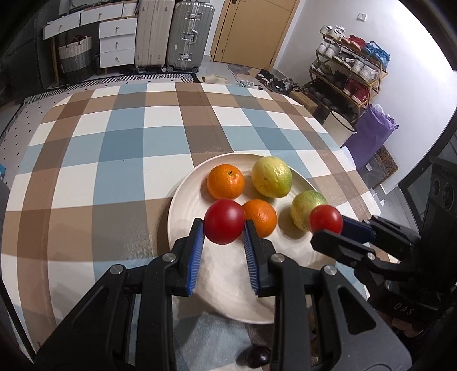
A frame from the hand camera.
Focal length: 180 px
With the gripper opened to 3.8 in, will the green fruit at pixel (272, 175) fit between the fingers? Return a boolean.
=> true
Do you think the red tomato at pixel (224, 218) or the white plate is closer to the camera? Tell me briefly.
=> The red tomato, it seems.
